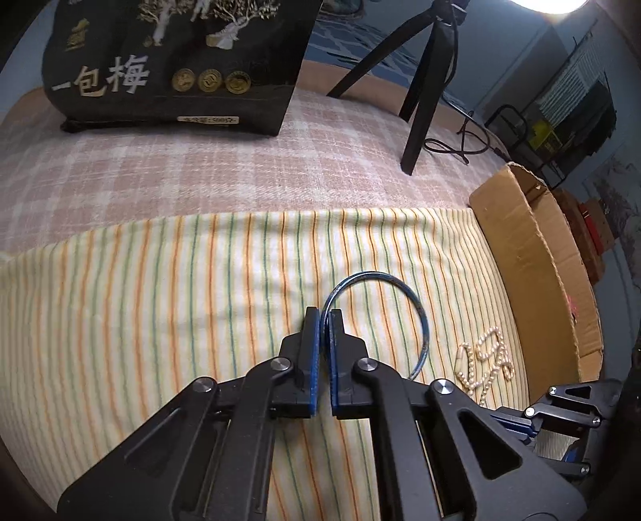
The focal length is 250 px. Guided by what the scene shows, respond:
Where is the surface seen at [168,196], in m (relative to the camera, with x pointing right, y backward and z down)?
(-0.090, -0.123, -0.033)

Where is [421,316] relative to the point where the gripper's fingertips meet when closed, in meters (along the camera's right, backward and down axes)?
(0.063, -0.012, 0.005)

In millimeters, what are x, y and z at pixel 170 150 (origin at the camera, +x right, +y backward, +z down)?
(-104, -137, -70)

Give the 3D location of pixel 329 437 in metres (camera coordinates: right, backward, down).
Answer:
(0.004, -0.096, 0.090)

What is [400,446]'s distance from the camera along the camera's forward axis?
0.146 feet

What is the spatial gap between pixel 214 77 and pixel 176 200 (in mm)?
85

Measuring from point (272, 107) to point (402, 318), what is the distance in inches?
6.44

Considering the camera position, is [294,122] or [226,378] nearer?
[226,378]

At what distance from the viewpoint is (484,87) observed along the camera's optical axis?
131.8 cm

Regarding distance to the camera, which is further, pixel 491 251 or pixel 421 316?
pixel 491 251

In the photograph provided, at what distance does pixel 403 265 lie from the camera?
0.507 ft

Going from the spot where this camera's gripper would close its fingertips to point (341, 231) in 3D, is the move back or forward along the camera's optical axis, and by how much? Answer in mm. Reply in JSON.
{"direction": "forward", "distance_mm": 19}

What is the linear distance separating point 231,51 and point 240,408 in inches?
7.15

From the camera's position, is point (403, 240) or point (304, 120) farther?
point (304, 120)

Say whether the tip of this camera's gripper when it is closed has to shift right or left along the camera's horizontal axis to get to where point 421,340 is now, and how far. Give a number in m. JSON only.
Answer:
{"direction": "right", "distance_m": 0.062}

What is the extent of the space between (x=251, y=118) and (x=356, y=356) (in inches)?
6.55

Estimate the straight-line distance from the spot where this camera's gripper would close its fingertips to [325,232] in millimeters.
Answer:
49

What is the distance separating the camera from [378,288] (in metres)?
0.14

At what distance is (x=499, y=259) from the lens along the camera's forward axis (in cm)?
19.1

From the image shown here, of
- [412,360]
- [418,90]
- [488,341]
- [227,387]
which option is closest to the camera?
[227,387]

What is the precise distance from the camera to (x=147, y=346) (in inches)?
3.43

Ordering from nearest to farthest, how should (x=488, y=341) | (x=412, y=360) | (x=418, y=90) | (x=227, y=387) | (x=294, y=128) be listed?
(x=227, y=387) < (x=412, y=360) < (x=488, y=341) < (x=294, y=128) < (x=418, y=90)

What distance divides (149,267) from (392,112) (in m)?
0.31

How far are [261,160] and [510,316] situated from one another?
250mm

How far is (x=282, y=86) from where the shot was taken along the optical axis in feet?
0.45

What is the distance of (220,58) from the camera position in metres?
0.11

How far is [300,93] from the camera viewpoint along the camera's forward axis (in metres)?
0.22
